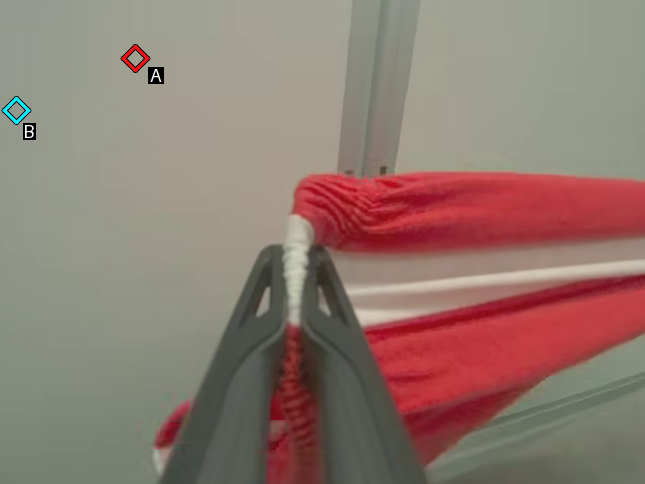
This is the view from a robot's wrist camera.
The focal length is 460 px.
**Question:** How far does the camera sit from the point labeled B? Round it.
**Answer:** approximately 10 inches

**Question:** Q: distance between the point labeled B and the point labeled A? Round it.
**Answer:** approximately 3 inches

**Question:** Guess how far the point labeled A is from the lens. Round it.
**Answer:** approximately 11 inches

